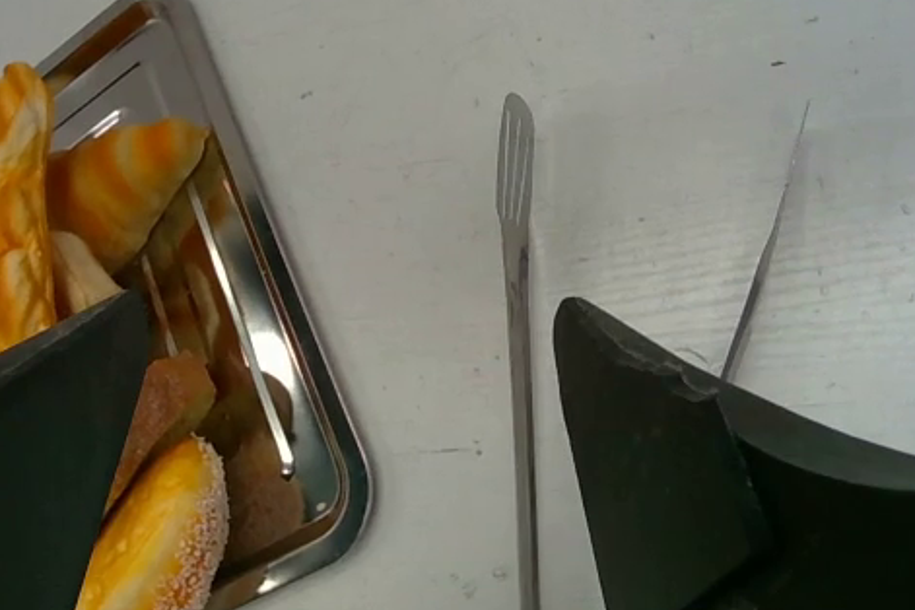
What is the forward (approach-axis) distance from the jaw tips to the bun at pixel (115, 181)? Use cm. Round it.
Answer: Approximately 19 cm.
